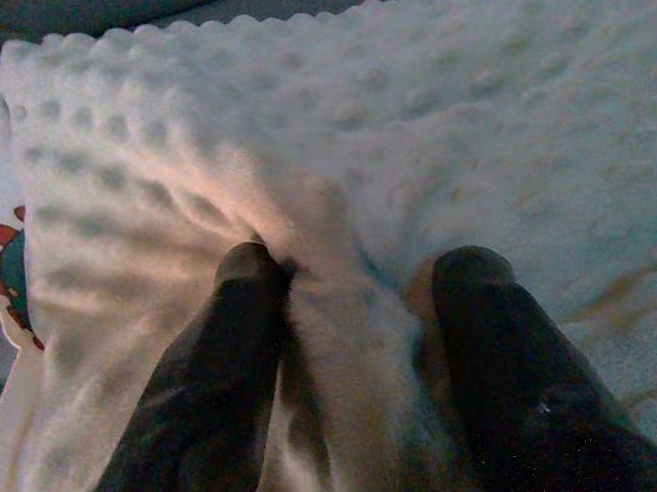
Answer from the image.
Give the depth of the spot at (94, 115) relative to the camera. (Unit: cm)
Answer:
About 11.3 cm
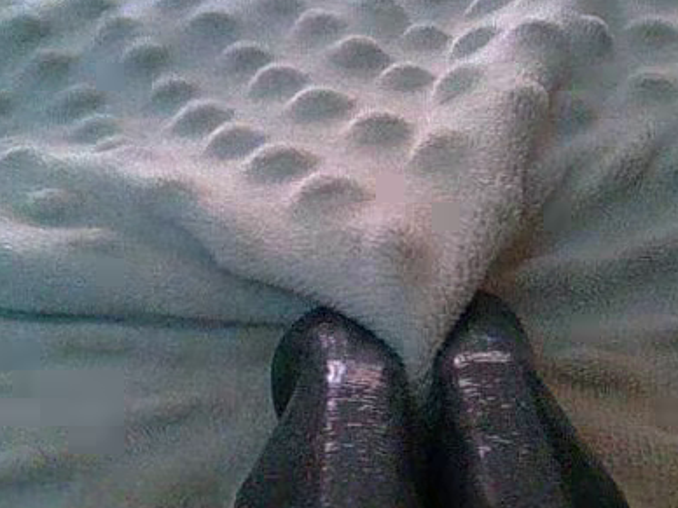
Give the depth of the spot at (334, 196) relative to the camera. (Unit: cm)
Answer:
About 10.6 cm
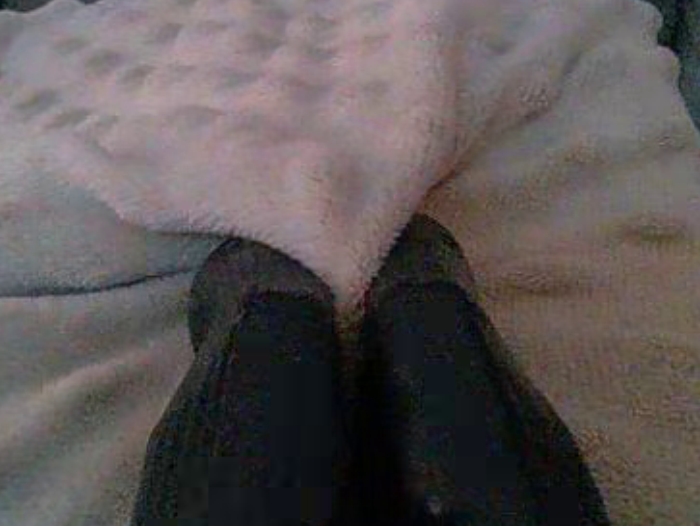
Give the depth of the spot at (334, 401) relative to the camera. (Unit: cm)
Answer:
About 6.5 cm
